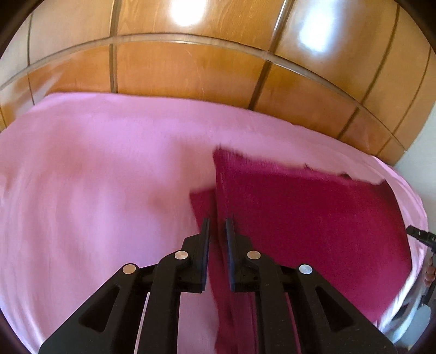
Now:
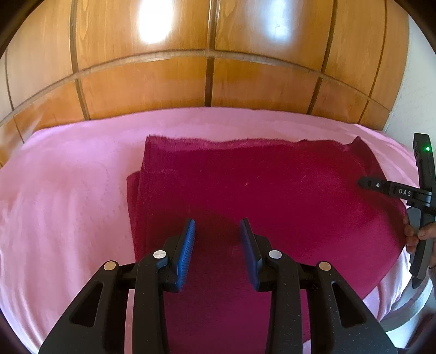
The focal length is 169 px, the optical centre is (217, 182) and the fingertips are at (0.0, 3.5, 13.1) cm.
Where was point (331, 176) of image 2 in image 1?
[369, 216]
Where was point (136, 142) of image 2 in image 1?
[184, 137]
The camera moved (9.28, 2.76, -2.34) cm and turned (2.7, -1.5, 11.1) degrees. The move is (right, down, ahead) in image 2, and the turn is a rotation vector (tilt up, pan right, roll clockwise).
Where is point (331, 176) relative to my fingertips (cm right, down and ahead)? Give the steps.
Match in image 1: (369, 216)
Lens distortion: too large to triangulate
Depth by eye ≈ 20.0 cm
Right of the camera ≈ 16.1 cm
Down from the camera ≈ -0.9 cm
Offset = (right, down, depth) - fingertips = (16.1, -0.9, 20.0) - (0.0, 3.5, 13.1) = (16.1, -4.4, 6.9) cm
Between the fingers? no
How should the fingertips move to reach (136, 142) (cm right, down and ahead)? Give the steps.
Match in image 1: (184, 137)
Lens distortion: too large to triangulate
Depth by eye ≈ 27.4 cm
Right of the camera ≈ -14.6 cm
Down from the camera ≈ -7.3 cm
Offset = (right, down, depth) - fingertips = (-14.6, -7.3, 27.4) - (0.0, 3.5, 13.1) = (-14.6, -10.8, 14.3) cm
Between the fingers? no
